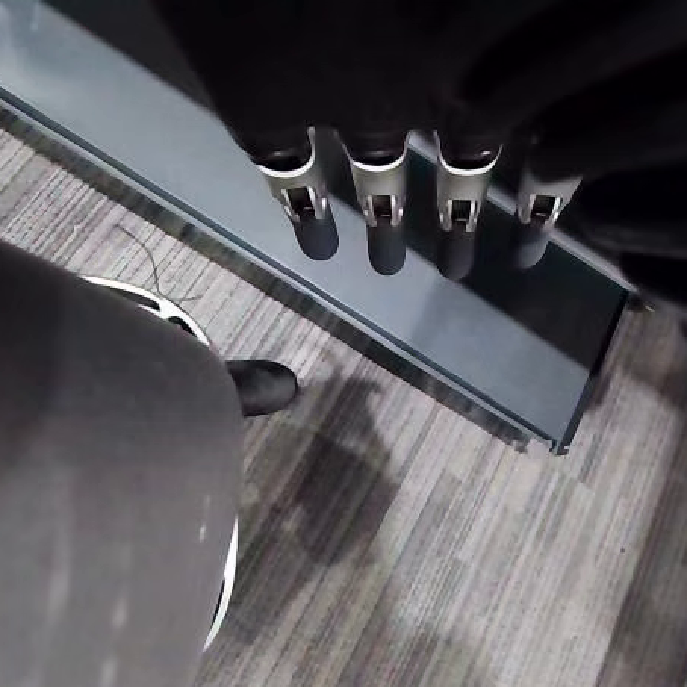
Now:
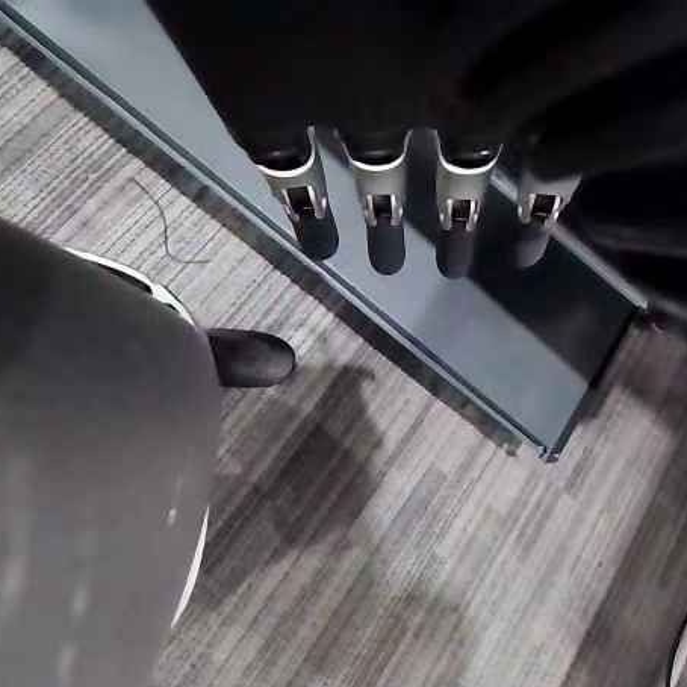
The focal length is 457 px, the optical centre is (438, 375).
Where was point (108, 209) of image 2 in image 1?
[96, 257]
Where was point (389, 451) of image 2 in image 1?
[400, 462]
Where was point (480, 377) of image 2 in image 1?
[481, 379]
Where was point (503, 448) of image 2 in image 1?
[512, 446]
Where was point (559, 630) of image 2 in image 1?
[589, 620]
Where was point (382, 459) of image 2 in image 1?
[394, 471]
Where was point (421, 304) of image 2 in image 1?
[417, 313]
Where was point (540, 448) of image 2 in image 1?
[549, 442]
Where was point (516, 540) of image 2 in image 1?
[537, 536]
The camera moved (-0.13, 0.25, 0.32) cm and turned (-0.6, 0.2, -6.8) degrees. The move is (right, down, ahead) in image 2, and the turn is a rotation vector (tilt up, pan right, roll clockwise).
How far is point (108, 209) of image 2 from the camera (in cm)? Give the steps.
Same point in image 1: (96, 257)
Lens distortion: small
Without the rotation = (96, 257) rotated by (0.6, -0.2, 6.8) degrees = (109, 212)
Parallax in y = 212 - 209 = 3 px, too small to triangulate
Depth ≈ 53.2 cm
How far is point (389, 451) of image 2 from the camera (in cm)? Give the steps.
Same point in image 1: (400, 462)
Lens distortion: small
Without the rotation = (400, 462) rotated by (0.6, -0.2, 6.8) degrees = (389, 452)
Parallax in y = 452 - 451 = 1 px, too small to triangulate
Depth ≈ 60.9 cm
